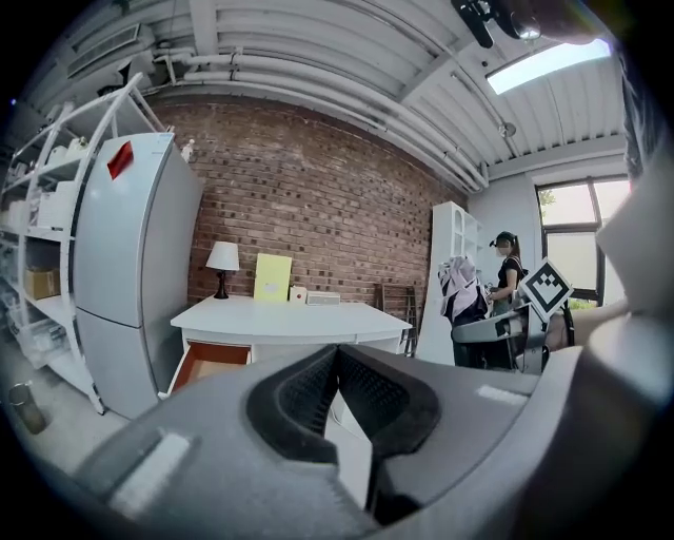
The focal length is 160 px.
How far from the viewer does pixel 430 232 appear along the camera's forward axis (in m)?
1.75

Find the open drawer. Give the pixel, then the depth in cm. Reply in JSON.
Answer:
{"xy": [211, 365], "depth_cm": 55.5}

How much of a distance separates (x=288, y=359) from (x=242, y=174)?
1.38m

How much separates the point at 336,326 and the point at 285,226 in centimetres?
81.4

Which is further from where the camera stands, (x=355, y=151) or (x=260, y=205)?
(x=355, y=151)

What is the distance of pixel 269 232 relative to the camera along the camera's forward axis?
3.638 ft

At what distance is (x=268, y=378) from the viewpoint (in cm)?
6.3

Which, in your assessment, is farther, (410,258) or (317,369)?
(410,258)

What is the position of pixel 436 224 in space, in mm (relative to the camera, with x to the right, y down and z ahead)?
(1197, -522, 1669)

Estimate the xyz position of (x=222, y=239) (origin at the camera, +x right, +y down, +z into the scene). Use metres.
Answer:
(-0.799, -0.200, 0.987)

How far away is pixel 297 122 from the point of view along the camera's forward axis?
44.51 inches

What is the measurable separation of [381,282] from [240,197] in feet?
4.59

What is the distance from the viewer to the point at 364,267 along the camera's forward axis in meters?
1.42

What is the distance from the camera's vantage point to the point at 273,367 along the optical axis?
2.89 inches

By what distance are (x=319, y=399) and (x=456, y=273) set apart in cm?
27.1

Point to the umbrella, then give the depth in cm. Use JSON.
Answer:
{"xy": [460, 287], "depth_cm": 22.2}

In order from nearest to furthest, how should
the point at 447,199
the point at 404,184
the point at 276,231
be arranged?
the point at 276,231 < the point at 404,184 < the point at 447,199

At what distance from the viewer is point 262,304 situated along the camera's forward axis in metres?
0.95

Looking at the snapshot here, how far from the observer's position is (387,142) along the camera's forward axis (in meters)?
1.51
